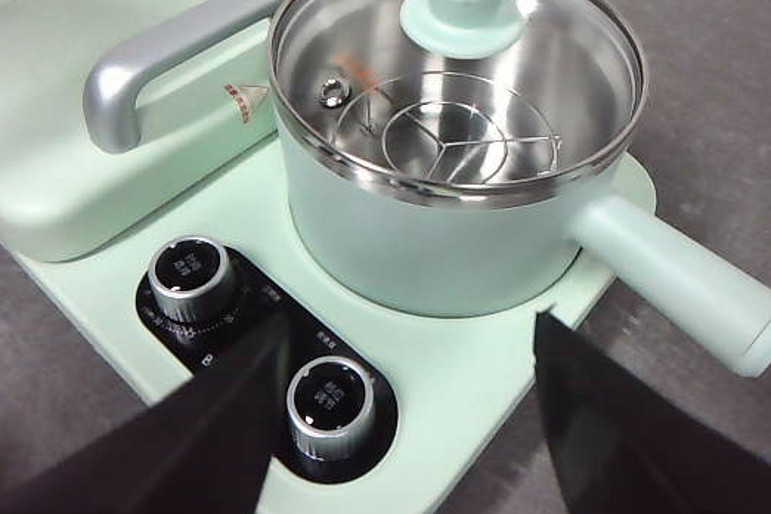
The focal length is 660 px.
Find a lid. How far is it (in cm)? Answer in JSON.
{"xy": [448, 53], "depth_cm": 25.3}
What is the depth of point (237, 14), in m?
0.322
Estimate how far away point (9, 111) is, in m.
0.323
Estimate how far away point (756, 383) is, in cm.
34.6
